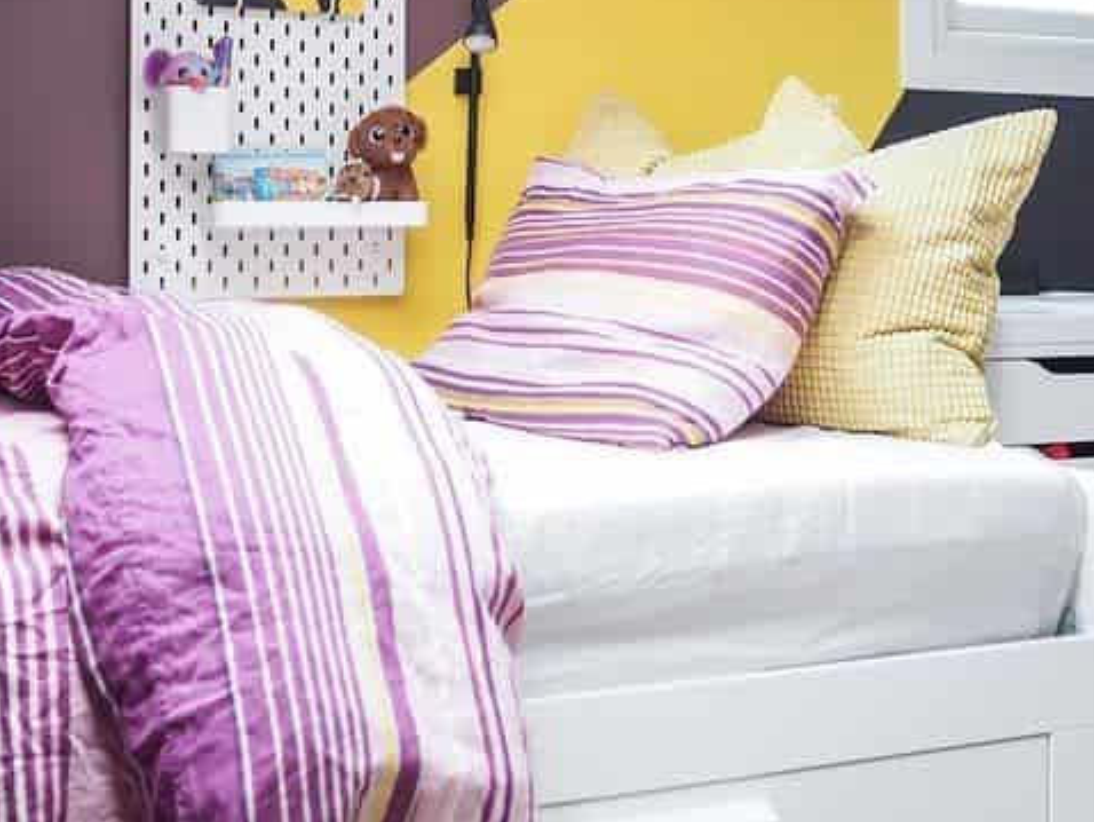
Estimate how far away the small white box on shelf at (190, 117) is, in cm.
251.4
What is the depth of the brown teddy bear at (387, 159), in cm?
263.7
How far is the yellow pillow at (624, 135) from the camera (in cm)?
274.2
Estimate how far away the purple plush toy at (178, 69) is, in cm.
252.7
